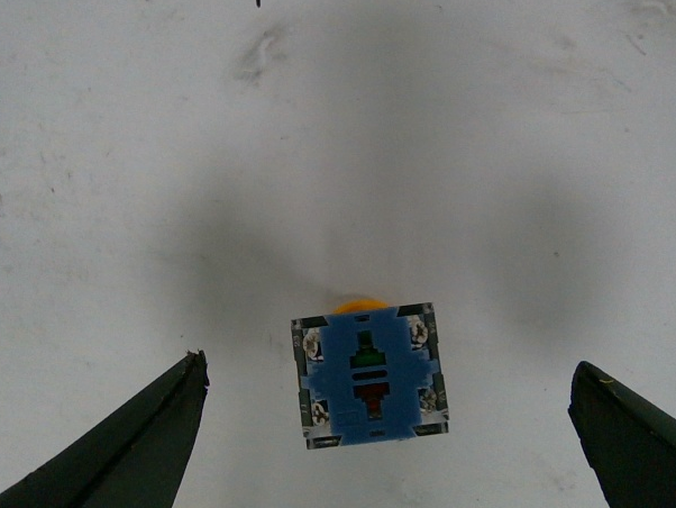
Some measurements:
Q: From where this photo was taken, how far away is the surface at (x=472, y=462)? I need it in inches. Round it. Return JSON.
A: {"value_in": 7}
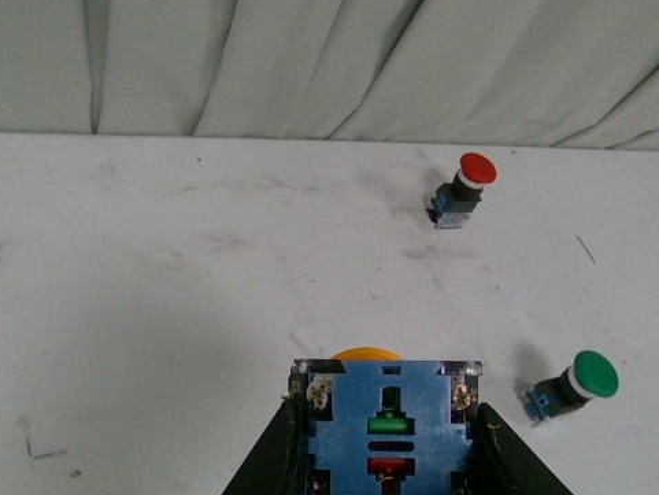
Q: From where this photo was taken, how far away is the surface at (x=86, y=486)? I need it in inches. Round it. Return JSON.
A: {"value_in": 12}
